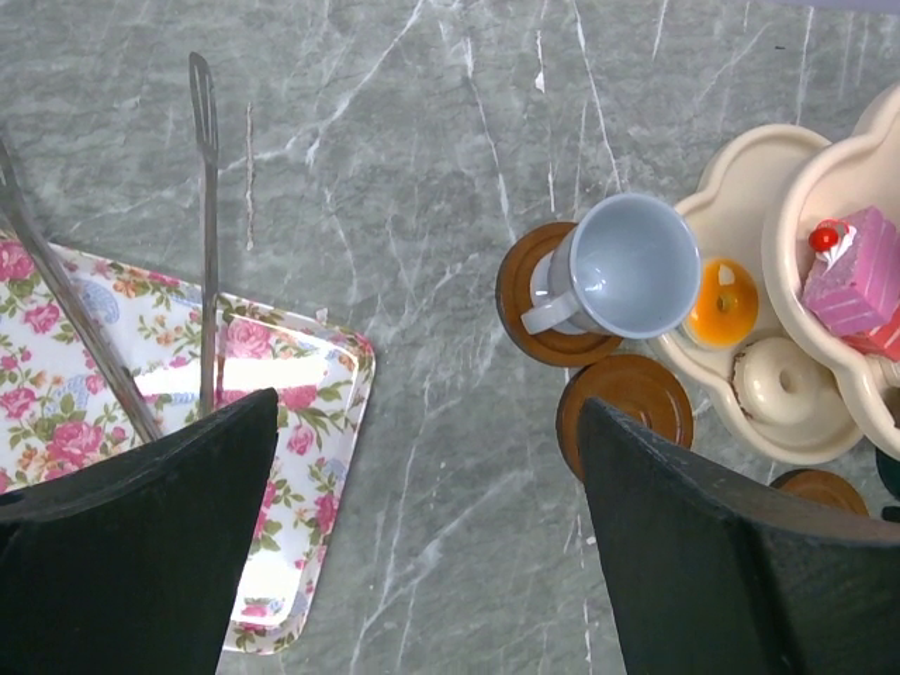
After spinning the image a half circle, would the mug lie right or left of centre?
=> left
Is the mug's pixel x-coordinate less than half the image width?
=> no
